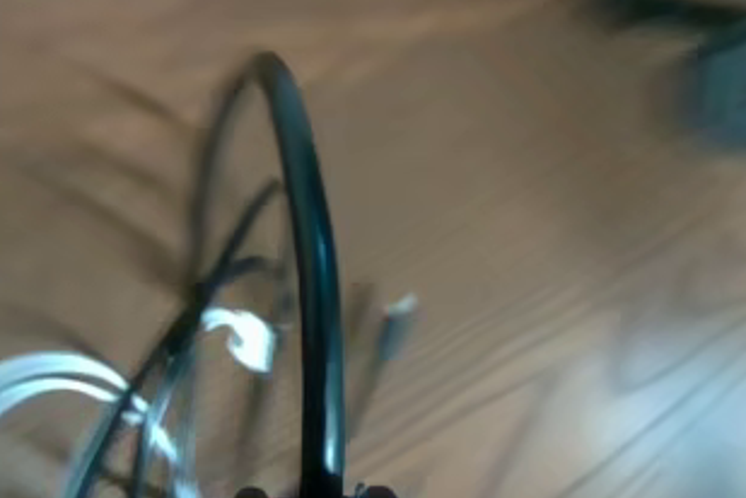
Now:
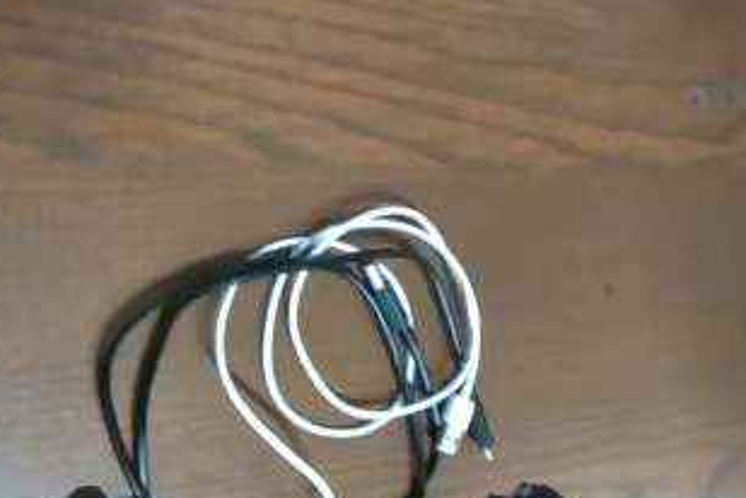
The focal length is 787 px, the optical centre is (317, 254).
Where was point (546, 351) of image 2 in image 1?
[418, 272]
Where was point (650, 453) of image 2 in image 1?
[552, 334]
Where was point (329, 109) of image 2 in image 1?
[92, 92]
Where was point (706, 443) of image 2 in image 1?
[603, 303]
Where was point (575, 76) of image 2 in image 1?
out of view
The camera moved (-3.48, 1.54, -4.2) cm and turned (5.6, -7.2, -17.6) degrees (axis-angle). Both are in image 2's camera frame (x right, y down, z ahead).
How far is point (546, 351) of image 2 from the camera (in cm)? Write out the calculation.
Same point in image 1: (418, 272)
Lens distortion: small
Without the rotation = (418, 272) rotated by (-5.6, 7.2, 17.6) degrees = (498, 396)
Shift in x = 498 − 546 = -48 px
Pixels from centre = 498 − 317 = 181 px
Depth = (focal length × move right − pixels from centre × move ahead) ÷ shift = (787 × (-3.48) − 181 × (-4.2)) ÷ (-48) = (-2738.76 − (-760.2)) ÷ (-48) = -1978.56 ÷ (-48) = 41.2 cm
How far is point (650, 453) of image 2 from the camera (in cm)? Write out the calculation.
Same point in image 1: (552, 334)
Lens distortion: small
Without the rotation = (552, 334) rotated by (-5.6, 7.2, 17.6) degrees = (618, 505)
Shift in y = 505 − 453 = 52 px
Pixels from centre = 505 − 254 = 251 px
Depth = (focal length × move down − pixels from centre × move ahead) ÷ shift = (787 × 1.54 − 251 × (-4.2)) ÷ 52 = (1211.98 − (-1054.2)) ÷ 52 = 2266.18 ÷ 52 = 43.6 cm
